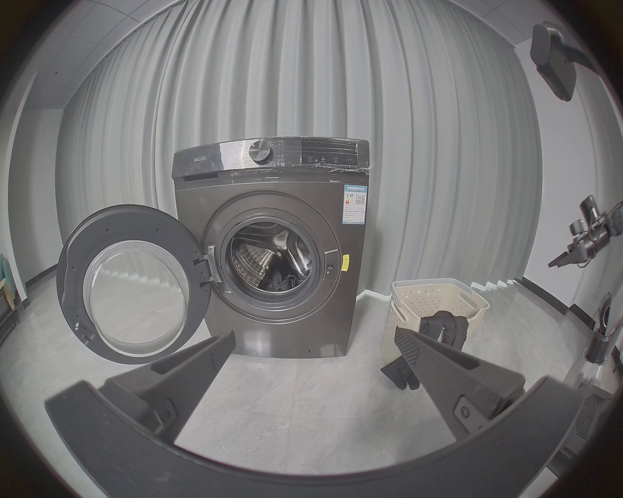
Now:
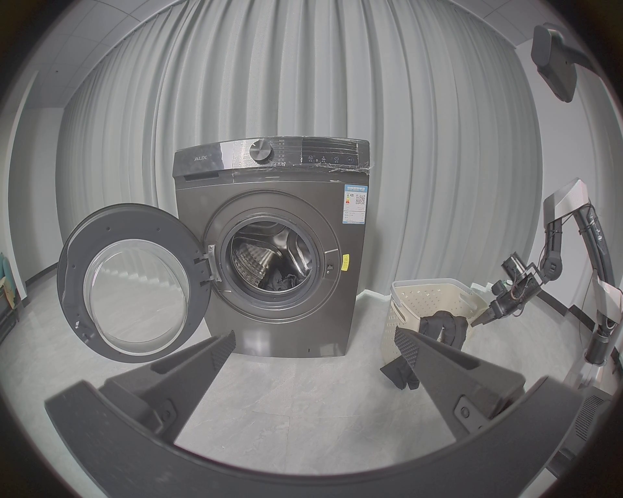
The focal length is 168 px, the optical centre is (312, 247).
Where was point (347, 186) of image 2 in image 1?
[346, 186]
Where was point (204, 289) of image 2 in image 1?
[204, 290]
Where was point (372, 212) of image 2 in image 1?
[372, 212]
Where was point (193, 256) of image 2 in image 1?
[192, 257]
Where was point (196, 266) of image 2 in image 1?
[196, 268]
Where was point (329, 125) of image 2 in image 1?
[329, 125]
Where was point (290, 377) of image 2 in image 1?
[291, 378]
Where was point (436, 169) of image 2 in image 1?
[436, 169]
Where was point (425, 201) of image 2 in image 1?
[425, 200]
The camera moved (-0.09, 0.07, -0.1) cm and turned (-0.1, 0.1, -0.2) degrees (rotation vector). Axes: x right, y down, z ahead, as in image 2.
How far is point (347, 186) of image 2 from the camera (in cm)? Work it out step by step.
Match in image 1: (346, 186)
Lens distortion: small
With the camera's turn undone = (346, 186) rotated by (0.1, -0.1, 0.2) degrees = (346, 186)
Parallax in x = 346 − 347 = -1 px, too small to triangulate
Depth ≈ 44.1 cm
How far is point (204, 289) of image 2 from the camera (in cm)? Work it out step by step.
Match in image 1: (204, 290)
Lens distortion: too large to triangulate
Depth ≈ 47.2 cm
